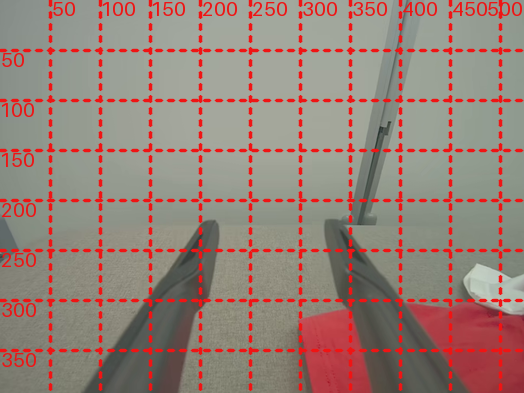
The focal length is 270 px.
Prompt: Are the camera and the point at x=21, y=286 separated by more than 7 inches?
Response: Yes.

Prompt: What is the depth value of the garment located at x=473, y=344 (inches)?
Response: Around 7.8 inches.

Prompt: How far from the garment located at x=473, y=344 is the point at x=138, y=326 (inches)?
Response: Around 10.2 inches.

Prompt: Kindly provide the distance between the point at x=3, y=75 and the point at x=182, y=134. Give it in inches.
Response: Around 15.1 inches.

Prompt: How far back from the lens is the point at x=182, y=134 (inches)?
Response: Around 25.7 inches.

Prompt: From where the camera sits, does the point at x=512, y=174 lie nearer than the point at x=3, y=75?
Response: No.

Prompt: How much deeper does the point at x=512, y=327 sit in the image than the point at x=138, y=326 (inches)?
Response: Around 5.9 inches.

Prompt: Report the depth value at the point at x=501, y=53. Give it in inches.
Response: Around 23.8 inches.

